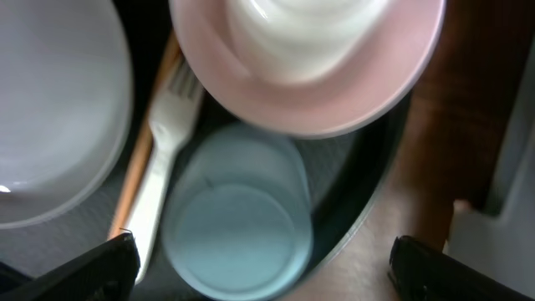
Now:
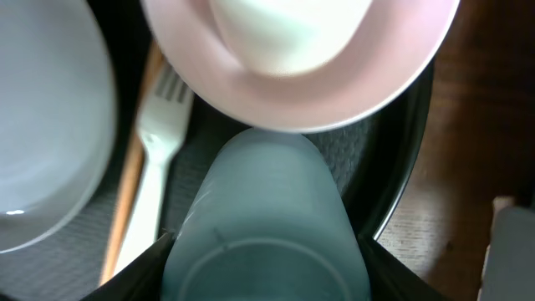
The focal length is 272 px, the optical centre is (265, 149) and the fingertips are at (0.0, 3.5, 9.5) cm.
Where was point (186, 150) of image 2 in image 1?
[191, 143]
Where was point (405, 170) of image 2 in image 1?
[382, 173]
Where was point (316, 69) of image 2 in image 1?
[314, 82]
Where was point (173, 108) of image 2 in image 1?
[183, 103]
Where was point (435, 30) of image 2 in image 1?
[416, 54]
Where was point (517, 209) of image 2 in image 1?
[472, 211]
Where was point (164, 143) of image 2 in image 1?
[172, 134]
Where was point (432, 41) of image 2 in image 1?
[414, 63]
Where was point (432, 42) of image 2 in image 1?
[414, 63]
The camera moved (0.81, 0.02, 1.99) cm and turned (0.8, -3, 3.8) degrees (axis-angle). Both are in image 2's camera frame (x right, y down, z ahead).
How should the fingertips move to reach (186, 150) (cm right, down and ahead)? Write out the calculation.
In image 1: (191, 143)
Lens distortion: small
With the camera's turn undone = (191, 143) rotated by (-0.8, 3, -3.8) degrees = (206, 151)
Shift in x = 206 - 186 = 20 px
Pixels from centre = 206 - 265 = -59 px
Depth = (focal length * move right - pixels from centre * move ahead) / shift = (272 * 0.81 - (-59) * 1.99) / 20 = (220.32 - (-117.41)) / 20 = 337.73 / 20 = 16.9 cm
Right of the camera = (x - centre x) * depth / focal length = (186 - 265) * 16.9 / 272 = -4.9 cm
Down from the camera = (y - centre y) * depth / focal length = (150 - 149) * 16.9 / 272 = 0.1 cm
Offset = (right, down, depth) - fingertips = (-4.9, 0.1, 16.9) - (0.0, 3.5, 9.5) = (-4.9, -3.4, 7.4) cm
Would closing now pinch that exact spot? no
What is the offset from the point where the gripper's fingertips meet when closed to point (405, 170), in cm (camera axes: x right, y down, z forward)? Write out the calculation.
In image 1: (382, 173)
Lens distortion: small
With the camera's turn undone = (382, 173) rotated by (-0.8, 3, -3.8) degrees = (401, 169)
Shift in x = 401 - 405 = -4 px, too small to triangulate
Estimated depth ≈ 15.3 cm
Right of the camera = (x - centre x) * depth / focal length = (405 - 265) * 15.3 / 272 = 7.9 cm
Down from the camera = (y - centre y) * depth / focal length = (170 - 149) * 15.3 / 272 = 1.2 cm
Offset = (right, down, depth) - fingertips = (7.9, 1.2, 15.3) - (0.0, 3.5, 9.5) = (7.9, -2.3, 5.8) cm
Would closing now pinch that exact spot? no
